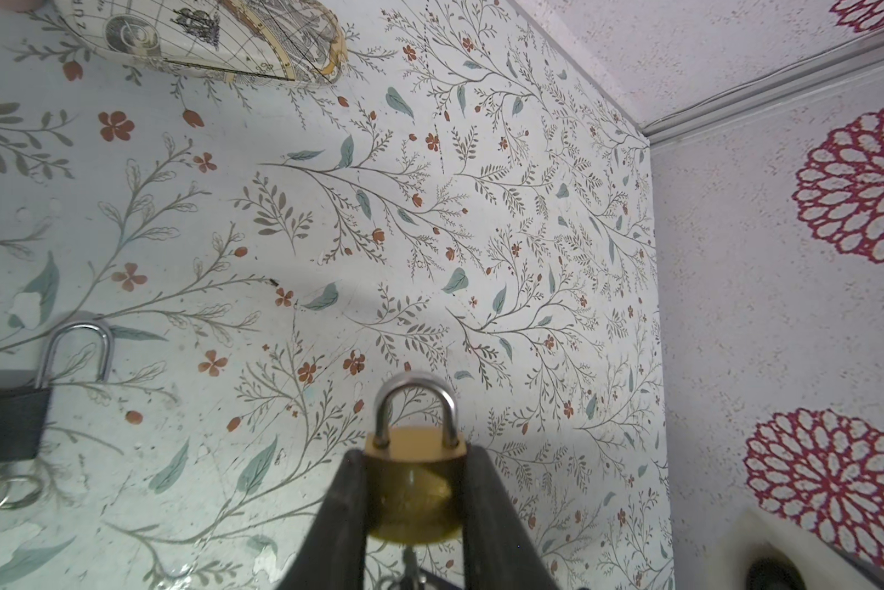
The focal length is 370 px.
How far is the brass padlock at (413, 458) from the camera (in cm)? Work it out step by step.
True span ≈ 2.3 cm
Opposite edges: (365, 458), (465, 458)
Span in pixels = 465 - 365 = 100 px
Distance from the camera = focal length * true span / span in pixels = 370 * 2.3 / 100 = 8.5 cm
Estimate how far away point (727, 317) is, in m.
0.576
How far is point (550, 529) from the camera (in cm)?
37.3
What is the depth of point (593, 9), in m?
0.519
